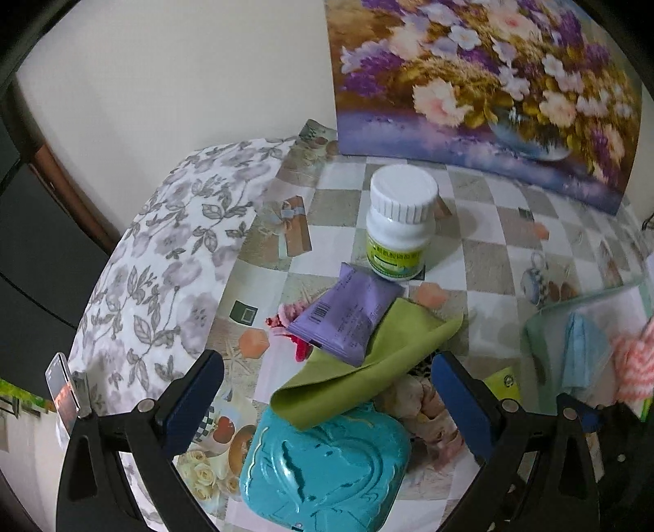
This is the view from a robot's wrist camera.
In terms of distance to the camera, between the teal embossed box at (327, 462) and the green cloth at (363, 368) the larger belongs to the green cloth.
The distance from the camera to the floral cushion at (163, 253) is 31.5 cm.
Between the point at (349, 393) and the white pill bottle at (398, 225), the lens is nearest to the point at (349, 393).
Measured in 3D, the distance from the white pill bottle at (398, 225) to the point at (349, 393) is 12.0 cm.
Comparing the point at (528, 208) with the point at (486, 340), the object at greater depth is the point at (528, 208).
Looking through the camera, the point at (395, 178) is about 16.8 cm away.
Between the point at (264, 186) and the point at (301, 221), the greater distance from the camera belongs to the point at (264, 186).
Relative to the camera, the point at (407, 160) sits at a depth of 33.8 cm.
